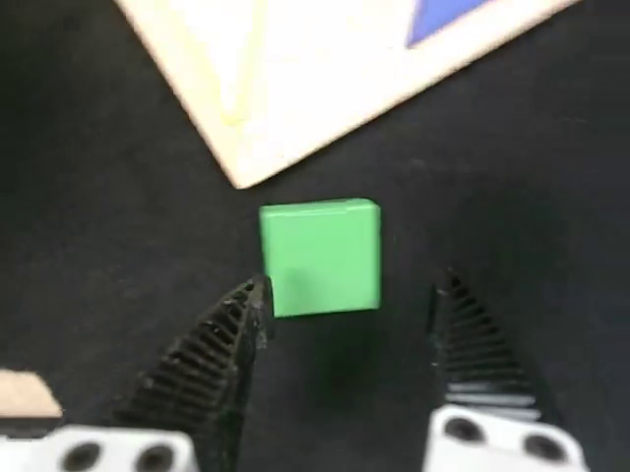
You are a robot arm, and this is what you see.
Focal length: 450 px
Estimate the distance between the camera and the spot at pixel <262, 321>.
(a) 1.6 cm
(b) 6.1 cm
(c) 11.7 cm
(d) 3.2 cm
c
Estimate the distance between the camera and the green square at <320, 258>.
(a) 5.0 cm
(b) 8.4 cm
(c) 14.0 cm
c
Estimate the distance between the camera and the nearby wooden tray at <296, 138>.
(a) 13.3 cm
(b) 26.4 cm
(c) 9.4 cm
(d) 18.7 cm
a
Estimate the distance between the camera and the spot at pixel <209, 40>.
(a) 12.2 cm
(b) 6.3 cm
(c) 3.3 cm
a
